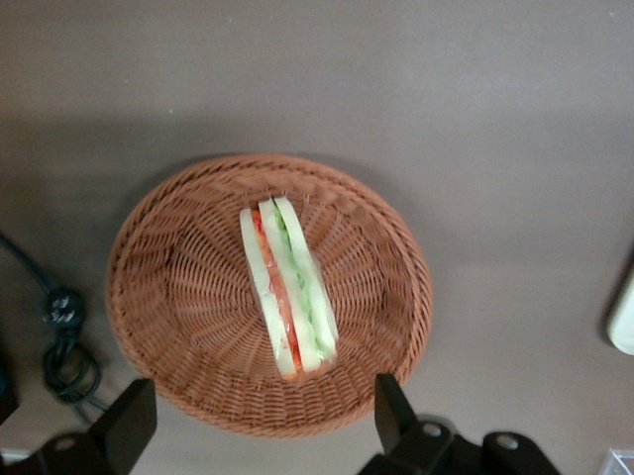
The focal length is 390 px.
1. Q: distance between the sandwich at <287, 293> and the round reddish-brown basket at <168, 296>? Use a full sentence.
Between the sandwich at <287, 293> and the round reddish-brown basket at <168, 296>, the distance is 161 mm.
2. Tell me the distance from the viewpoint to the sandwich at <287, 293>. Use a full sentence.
In camera coordinates, the sandwich at <287, 293> has a depth of 291 mm.
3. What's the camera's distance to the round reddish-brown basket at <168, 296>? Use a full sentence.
The round reddish-brown basket at <168, 296> lies at roughly 387 mm from the camera.
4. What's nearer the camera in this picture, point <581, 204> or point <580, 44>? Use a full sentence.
Comparing point <581, 204> and point <580, 44>, the smaller distance from the camera belongs to point <580, 44>.
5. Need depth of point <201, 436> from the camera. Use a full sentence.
Point <201, 436> appears at a camera distance of 476 mm.
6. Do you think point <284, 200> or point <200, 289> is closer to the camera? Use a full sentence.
Looking at point <284, 200> and point <200, 289>, what sits nearer the lens is point <284, 200>.
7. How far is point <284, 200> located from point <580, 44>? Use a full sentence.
The distance from point <284, 200> to point <580, 44> is 273 mm.
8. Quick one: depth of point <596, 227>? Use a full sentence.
Seen from the camera, point <596, 227> lies at a depth of 370 mm.
